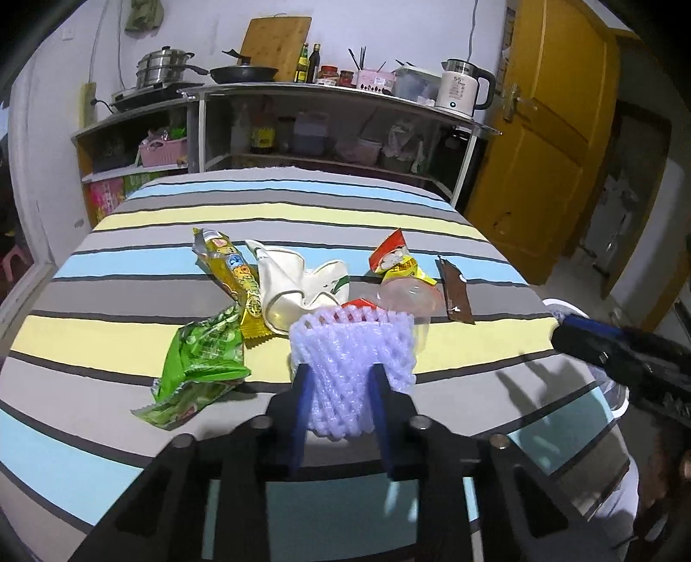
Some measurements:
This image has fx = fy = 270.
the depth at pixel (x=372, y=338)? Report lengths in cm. Looks like 12.2 centimetres.
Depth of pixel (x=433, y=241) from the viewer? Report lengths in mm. Around 318 millimetres.
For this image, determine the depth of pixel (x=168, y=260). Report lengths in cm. It's 21.1 centimetres away.
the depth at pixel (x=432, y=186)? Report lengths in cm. Pixel (x=432, y=186) sits about 118.4 centimetres away.
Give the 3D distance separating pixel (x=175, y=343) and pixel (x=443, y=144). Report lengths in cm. Approximately 140.6 centimetres.
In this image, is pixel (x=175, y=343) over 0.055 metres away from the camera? Yes.
